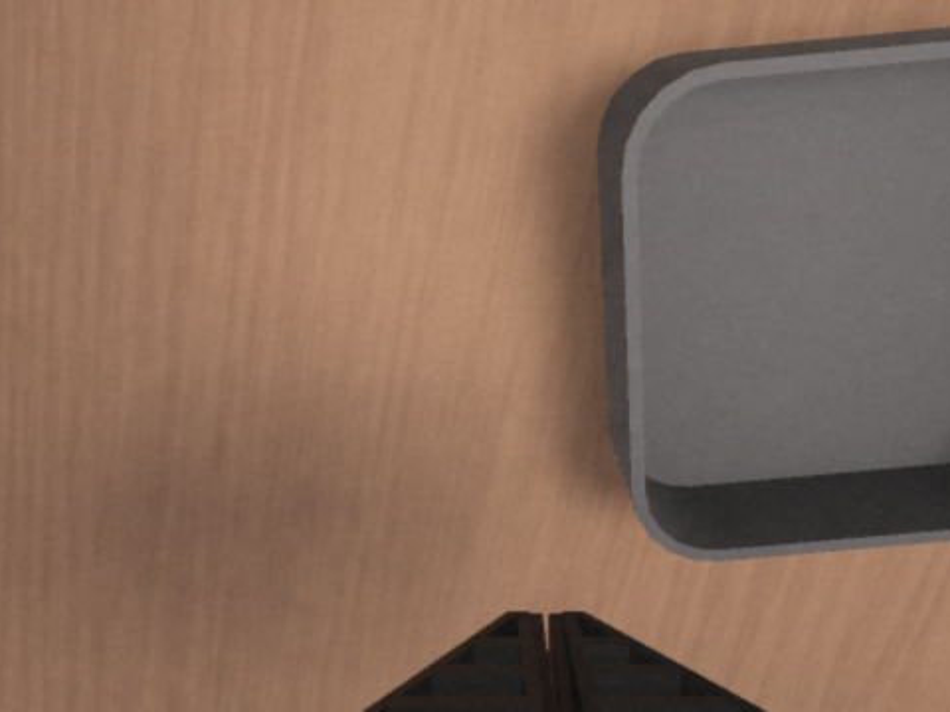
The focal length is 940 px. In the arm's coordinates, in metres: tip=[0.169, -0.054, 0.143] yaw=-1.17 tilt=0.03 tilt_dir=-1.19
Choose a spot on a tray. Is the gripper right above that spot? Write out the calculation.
Tray: at (855, 289)
Where the gripper would land: (510, 405)
Error right in the image: about 0.076 m
Error up in the image: about 0.028 m
Image right, in the arm's axes = (cos(yaw), sin(yaw)) = (cos(-1.17), sin(-1.17)) = (0.390, -0.921)
Image up, in the arm's axes = (-sin(yaw), cos(yaw)) = (0.921, 0.390)
Move = error right * image right + error up * image up = 0.076 * (0.390, -0.921) + 0.028 * (0.921, 0.390) = (0.055, -0.059) m
New position = tip + move = (0.169, -0.054) + (0.055, -0.059) = (0.224, -0.113) m
Distance to move = sqrt(0.055^2 + (-0.059)^2) = 0.081 m
Lined up (within 0.02 m)? 0.081 >= 0.02, so no
